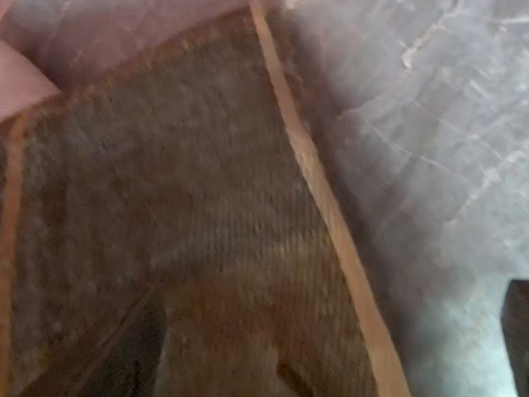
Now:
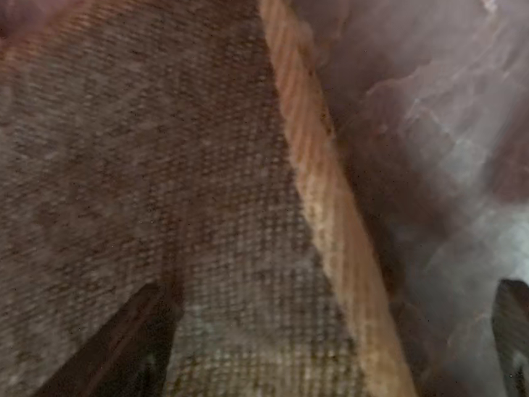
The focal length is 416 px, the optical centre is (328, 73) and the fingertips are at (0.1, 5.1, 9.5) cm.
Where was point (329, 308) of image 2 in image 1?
[312, 209]
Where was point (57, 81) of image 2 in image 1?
[127, 101]
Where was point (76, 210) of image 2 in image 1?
[141, 178]
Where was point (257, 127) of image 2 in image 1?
[265, 115]
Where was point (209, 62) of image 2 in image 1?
[233, 83]
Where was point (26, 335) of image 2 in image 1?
[101, 257]
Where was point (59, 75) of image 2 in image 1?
[129, 97]
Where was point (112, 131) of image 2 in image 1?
[166, 129]
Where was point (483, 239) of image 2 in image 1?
[408, 212]
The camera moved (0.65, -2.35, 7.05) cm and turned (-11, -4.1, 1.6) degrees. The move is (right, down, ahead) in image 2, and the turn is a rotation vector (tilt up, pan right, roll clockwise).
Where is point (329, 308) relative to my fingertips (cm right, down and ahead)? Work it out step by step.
In image 1: (312, 209)
Lens distortion: small
Corrected for the turn = (312, 209) rotated by (11, 4.1, -1.6) degrees = (344, 125)
Disparity in y = 125 - 308 = -183 px
Pixels from centre = 125 - 73 = 52 px
Depth = (focal length × move down - pixels from centre × move ahead) / disparity = (416 × (-2.35) - 52 × 7.05) / (-183) = (-977.6 - 366.6) / (-183) = -1344.2 / (-183) = 7.3 cm
Right of the camera ≈ 0.0 cm
Down from the camera ≈ 3.9 cm
Offset = (right, down, depth) - fingertips = (0.0, 3.9, 7.3) - (0.1, 5.1, 9.5) = (-0.1, -1.2, -2.2) cm
Is that point where the fingertips would close? no
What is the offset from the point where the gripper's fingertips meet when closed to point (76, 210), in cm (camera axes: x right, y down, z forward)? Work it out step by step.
In image 1: (141, 178)
Lens distortion: small
Corrected for the turn = (141, 178) rotated by (11, 4.1, -1.6) degrees = (182, 99)
Disparity in y = 99 - 210 = -111 px
Pixels from centre = 99 - 73 = 26 px
Depth = (focal length × move down - pixels from centre × move ahead) / disparity = (416 × (-2.35) - 26 × 7.05) / (-111) = (-977.6 - 183.3) / (-111) = -1160.9 / (-111) = 10.5 cm
Right of the camera ≈ -6.4 cm
Down from the camera ≈ 3.2 cm
Offset = (right, down, depth) - fingertips = (-6.4, 3.2, 10.5) - (0.1, 5.1, 9.5) = (-6.5, -1.9, 1.0) cm
Is that point where the fingertips would close? no
